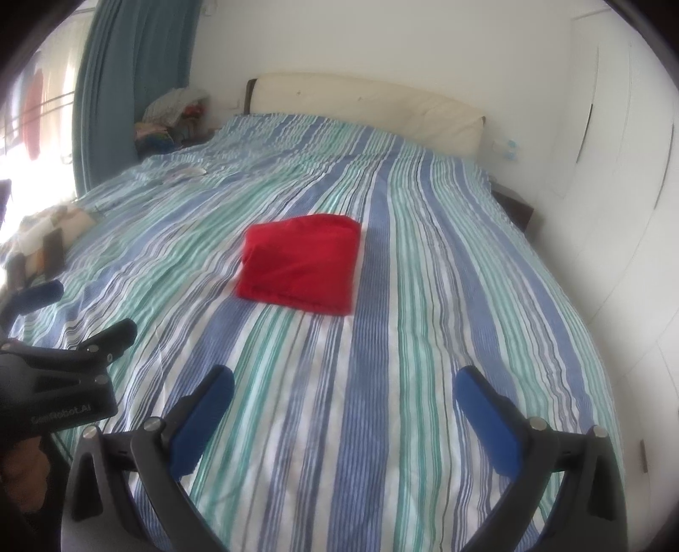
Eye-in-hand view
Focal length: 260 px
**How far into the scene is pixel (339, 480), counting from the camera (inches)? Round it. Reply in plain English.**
The z-distance from the camera to pixel (339, 480) is 8 inches.

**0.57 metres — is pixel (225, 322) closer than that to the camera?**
yes

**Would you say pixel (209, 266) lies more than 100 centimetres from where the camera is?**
no

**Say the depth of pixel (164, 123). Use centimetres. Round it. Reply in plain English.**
Relative to the camera, pixel (164, 123) sits at a depth of 132 centimetres.

